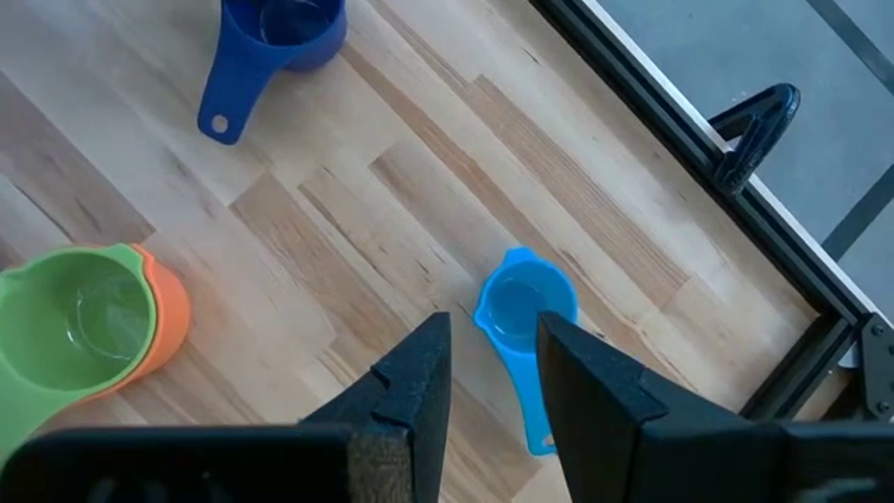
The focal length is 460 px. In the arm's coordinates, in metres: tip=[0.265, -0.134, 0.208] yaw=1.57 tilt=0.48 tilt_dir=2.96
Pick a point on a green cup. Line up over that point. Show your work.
Green cup: at (77, 322)
Where the gripper would land: (443, 316)
Gap right in the image ≈ -0.234 m
Gap up in the image ≈ -0.005 m
Image right, in the arm's axes = (cos(yaw), sin(yaw)) = (cos(1.57), sin(1.57)) = (0.001, 1.000)
Image up, in the arm's axes = (-sin(yaw), cos(yaw)) = (-1.000, 0.001)
Move = gap right × image right + gap up × image up = -0.234 × (0.001, 1.000) + (-0.005) × (-1.000, 0.001) = (0.005, -0.234) m
Target = tip + move = (0.265, -0.134) + (0.005, -0.234) = (0.270, -0.368) m
Length of the move = √(0.005² + (-0.234)²) = 0.234 m
Already lined up (within 0.02 m)? 0.234 ≥ 0.02, so no
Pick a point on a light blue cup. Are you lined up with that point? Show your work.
Light blue cup: at (527, 308)
Where the gripper would land: (443, 316)
Gap right in the image ≈ 0.056 m
Gap up in the image ≈ 0.006 m
Image right, in the arm's axes = (cos(yaw), sin(yaw)) = (cos(1.57), sin(1.57)) = (0.001, 1.000)
Image up, in the arm's axes = (-sin(yaw), cos(yaw)) = (-1.000, 0.001)
Move = gap right × image right + gap up × image up = 0.056 × (0.001, 1.000) + 0.006 × (-1.000, 0.001) = (-0.006, 0.056) m
Target = tip + move = (0.265, -0.134) + (-0.006, 0.056) = (0.259, -0.078) m
Length of the move = √((-0.006)² + 0.056²) = 0.056 m
Lined up (within 0.02 m)? 0.056 ≥ 0.02, so no
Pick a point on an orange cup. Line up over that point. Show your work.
Orange cup: at (165, 315)
Where the gripper would land: (443, 316)
Gap right in the image ≈ -0.164 m
Gap up in the image ≈ 0.000 m
Image right, in the arm's axes = (cos(yaw), sin(yaw)) = (cos(1.57), sin(1.57)) = (0.001, 1.000)
Image up, in the arm's axes = (-sin(yaw), cos(yaw)) = (-1.000, 0.001)
Move = gap right × image right + gap up × image up = -0.164 × (0.001, 1.000) + 0.000 × (-1.000, 0.001) = (0.000, -0.164) m
Target = tip + move = (0.265, -0.134) + (0.000, -0.164) = (0.265, -0.298) m
Length of the move = √(0.000² + (-0.164)²) = 0.164 m
Already lined up (within 0.02 m)? 0.164 ≥ 0.02, so no
